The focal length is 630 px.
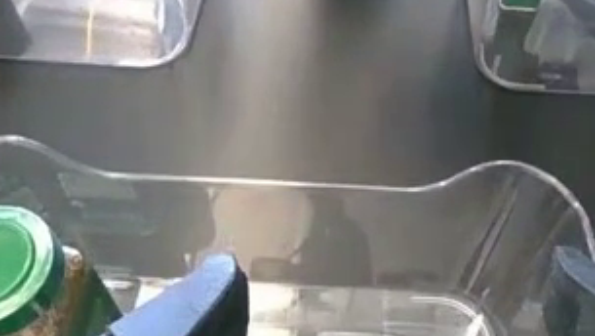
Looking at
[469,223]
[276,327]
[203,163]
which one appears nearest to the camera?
[469,223]

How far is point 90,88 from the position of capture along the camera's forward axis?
0.41m

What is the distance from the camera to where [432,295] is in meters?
0.32

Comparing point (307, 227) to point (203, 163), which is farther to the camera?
point (203, 163)

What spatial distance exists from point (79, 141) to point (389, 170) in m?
0.19

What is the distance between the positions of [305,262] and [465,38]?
0.21m

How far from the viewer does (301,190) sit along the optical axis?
0.27 meters

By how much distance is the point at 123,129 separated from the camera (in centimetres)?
39.3

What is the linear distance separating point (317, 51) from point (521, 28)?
13.4cm

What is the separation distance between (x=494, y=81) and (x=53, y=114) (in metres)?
0.28

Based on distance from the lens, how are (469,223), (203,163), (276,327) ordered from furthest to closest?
1. (203,163)
2. (276,327)
3. (469,223)

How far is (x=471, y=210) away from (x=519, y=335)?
0.06 metres

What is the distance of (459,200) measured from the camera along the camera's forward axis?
10.32 inches

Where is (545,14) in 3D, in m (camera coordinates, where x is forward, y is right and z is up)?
(0.356, 0.143, 0.088)

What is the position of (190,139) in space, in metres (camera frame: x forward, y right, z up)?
(0.388, -0.064, 0.017)

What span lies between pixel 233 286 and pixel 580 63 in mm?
355

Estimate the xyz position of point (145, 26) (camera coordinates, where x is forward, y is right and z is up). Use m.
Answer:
(0.402, -0.094, 0.088)

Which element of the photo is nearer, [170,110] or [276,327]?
[276,327]

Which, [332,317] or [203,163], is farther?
[203,163]

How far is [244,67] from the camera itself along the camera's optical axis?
420mm

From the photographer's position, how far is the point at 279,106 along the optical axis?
40.0 cm

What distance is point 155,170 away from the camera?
37.4 cm

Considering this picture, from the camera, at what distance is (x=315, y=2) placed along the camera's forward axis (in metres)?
0.46
